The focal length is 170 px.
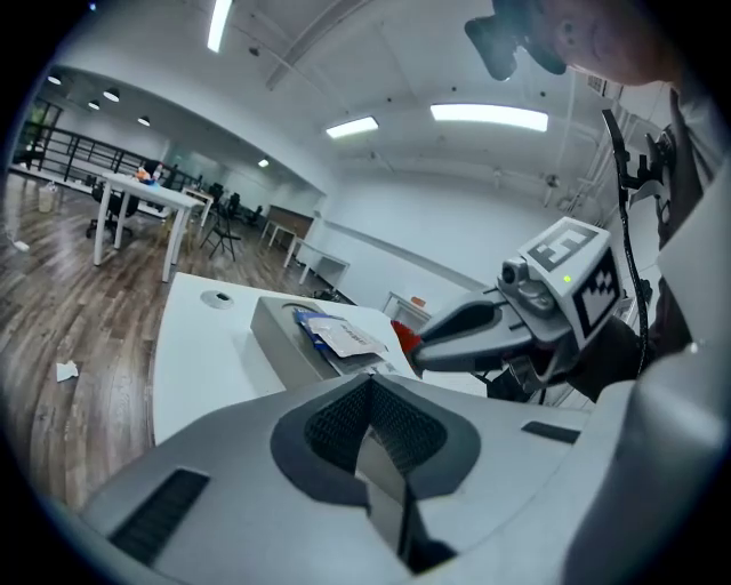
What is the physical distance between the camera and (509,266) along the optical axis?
5.26 inches

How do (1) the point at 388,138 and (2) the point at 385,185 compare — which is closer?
(1) the point at 388,138

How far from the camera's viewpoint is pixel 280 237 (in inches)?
212.79

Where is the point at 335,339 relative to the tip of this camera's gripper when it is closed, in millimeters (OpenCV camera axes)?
(-43, -1, 68)

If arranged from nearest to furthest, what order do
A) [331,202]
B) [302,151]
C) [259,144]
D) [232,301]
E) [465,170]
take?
[232,301] < [465,170] < [259,144] < [302,151] < [331,202]

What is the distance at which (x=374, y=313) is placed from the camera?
2.553ft

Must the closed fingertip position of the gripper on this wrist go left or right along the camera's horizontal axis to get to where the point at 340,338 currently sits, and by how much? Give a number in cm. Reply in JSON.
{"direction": "left", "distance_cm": 3.9}

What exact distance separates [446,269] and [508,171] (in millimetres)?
1743

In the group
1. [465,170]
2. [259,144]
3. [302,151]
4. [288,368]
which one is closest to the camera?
[288,368]

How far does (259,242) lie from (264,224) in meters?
1.357

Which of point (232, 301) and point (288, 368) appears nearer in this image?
point (288, 368)

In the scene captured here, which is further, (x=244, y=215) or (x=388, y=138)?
(x=244, y=215)

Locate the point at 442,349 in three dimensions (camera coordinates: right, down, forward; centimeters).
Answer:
(6.5, 5.1, 14.0)

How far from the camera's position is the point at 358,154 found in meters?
3.528

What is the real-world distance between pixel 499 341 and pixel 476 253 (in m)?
2.722

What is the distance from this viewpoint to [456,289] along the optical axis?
2.491 m

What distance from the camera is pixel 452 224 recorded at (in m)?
2.558

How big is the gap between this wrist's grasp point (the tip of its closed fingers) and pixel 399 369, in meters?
0.331

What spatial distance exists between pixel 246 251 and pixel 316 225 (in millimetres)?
2069

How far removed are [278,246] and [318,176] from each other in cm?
256.5

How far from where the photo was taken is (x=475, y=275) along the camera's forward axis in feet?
7.497

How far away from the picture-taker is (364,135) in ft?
9.307

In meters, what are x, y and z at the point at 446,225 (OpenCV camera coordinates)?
(1.276, -1.075, 2.620)

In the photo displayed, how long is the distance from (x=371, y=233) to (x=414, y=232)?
925 mm

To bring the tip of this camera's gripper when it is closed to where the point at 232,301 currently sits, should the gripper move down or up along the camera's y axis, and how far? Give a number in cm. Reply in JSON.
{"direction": "up", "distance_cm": 3.3}

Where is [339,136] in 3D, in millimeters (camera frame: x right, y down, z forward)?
(-657, -3527, 3152)

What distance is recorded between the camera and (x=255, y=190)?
457.1cm
